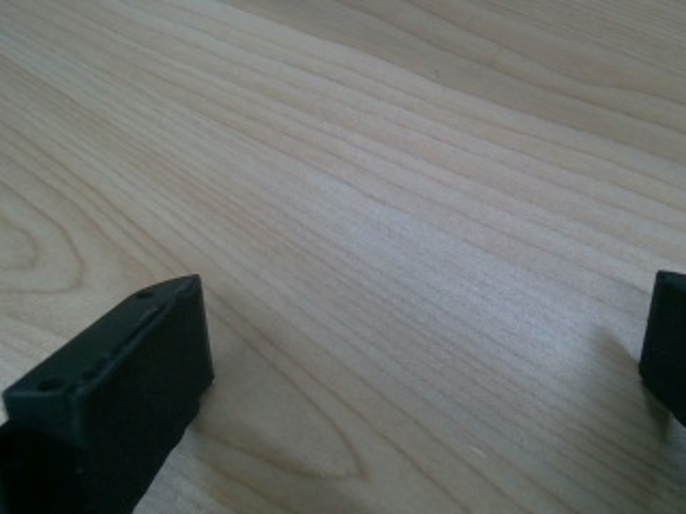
1. I need to know which is nearer the camera, the surface at (x=350, y=63) or the surface at (x=76, y=294).
The surface at (x=76, y=294)
2. Of the surface at (x=129, y=446) and the surface at (x=247, y=474), which is a longer way from the camera?
The surface at (x=247, y=474)
3. Report the depth value at the surface at (x=511, y=251). Report lengths in centimeters.
About 11.0 centimetres
4. Looking at this photo, is the surface at (x=118, y=455) or the surface at (x=69, y=159) farther from where the picture was taken?
The surface at (x=69, y=159)
5. Distance of the surface at (x=247, y=474) relative to the surface at (x=350, y=63)? Report lengths in centimeters.
About 11.5 centimetres
